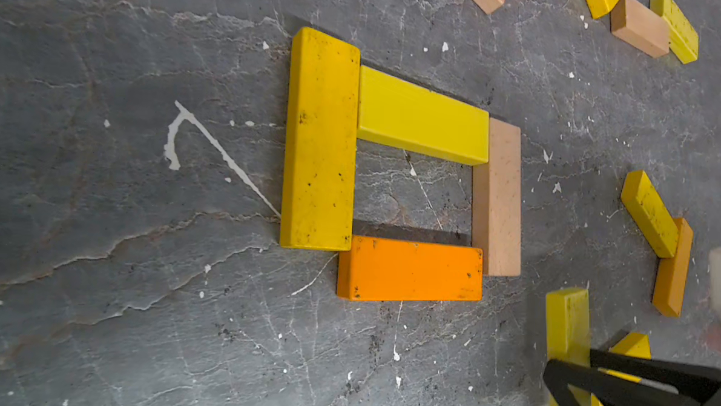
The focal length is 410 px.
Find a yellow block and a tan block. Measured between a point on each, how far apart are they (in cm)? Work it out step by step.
Yellow block: at (324, 59), depth ≈ 17.9 cm
Tan block: at (498, 175), depth ≈ 24.3 cm
Offset across the image ≈ 10.0 cm
Depth offset = 24.3 - 17.9 = 6.4 cm
Straight-line distance = √(offset across the image² + depth offset²) = √(10.0² + 6.4²) = 11.9 cm
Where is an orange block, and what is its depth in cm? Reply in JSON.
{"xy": [385, 268], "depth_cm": 19.4}
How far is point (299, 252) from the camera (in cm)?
18.4
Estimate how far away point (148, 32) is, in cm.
15.3
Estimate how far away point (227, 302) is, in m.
0.165
